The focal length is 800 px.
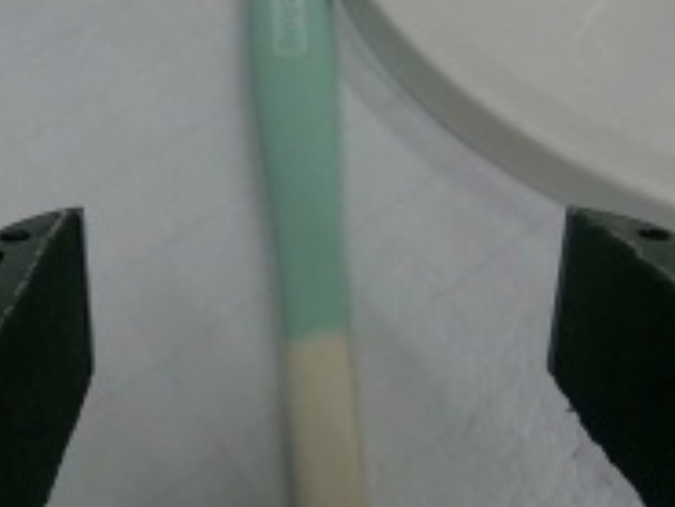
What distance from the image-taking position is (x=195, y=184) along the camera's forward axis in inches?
6.15

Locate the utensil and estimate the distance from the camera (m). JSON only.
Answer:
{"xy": [297, 162], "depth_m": 0.156}

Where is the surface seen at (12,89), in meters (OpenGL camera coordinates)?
(-0.071, 0.036, -0.165)

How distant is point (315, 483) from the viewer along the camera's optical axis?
0.13 meters

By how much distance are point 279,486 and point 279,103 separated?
75 mm

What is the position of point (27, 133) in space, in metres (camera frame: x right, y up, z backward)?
(-0.065, 0.025, -0.160)

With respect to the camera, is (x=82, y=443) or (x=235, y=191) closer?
(x=82, y=443)

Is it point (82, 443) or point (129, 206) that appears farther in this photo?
point (129, 206)

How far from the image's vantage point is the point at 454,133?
0.16 meters

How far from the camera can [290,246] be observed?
148 millimetres

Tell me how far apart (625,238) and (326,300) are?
6.3cm

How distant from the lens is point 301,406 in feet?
0.44

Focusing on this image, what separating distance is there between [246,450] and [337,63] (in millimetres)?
84

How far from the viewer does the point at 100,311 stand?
143 millimetres

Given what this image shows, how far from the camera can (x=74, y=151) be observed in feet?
0.52

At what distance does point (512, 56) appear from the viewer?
161mm
